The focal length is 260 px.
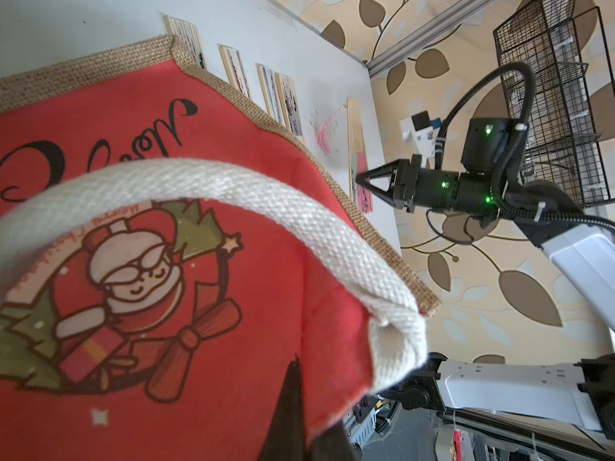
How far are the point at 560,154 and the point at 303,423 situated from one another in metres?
0.680

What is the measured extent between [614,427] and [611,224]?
0.726 feet

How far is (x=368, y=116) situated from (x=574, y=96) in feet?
1.388

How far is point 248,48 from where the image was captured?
43.3 cm

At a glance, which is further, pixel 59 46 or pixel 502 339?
pixel 502 339

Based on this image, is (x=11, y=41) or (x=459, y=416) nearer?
(x=11, y=41)

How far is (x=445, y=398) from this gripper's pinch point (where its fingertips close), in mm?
460

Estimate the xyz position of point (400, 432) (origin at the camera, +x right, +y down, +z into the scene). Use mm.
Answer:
(215, 439, 596)

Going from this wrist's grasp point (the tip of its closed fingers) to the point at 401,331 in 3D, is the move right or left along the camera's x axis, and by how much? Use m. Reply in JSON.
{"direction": "right", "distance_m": 0.028}

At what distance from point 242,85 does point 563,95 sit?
0.595 meters

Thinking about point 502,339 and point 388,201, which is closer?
point 388,201

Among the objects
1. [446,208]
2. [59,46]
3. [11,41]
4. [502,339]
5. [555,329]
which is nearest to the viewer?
[11,41]

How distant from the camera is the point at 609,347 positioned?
21.03 inches

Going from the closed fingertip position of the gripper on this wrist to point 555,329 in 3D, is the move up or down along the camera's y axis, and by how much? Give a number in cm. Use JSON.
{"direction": "down", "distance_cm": 16.3}

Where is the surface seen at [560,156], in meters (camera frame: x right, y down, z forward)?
(0.493, -0.134, 0.498)

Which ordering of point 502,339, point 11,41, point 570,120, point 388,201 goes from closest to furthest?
point 11,41, point 388,201, point 570,120, point 502,339

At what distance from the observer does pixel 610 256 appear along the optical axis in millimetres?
293

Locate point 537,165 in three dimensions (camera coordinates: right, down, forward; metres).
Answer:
(0.457, -0.121, 0.510)

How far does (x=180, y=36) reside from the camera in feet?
1.124

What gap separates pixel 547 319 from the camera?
0.597 metres

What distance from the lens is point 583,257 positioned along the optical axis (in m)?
0.308

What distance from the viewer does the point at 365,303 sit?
0.270 feet

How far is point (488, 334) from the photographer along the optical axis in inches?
26.74

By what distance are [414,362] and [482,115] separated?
0.765 m

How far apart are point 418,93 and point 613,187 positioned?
0.472 meters

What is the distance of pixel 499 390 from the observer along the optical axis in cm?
38.4

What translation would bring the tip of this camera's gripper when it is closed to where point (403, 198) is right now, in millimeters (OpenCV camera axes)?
(151, -97, 311)
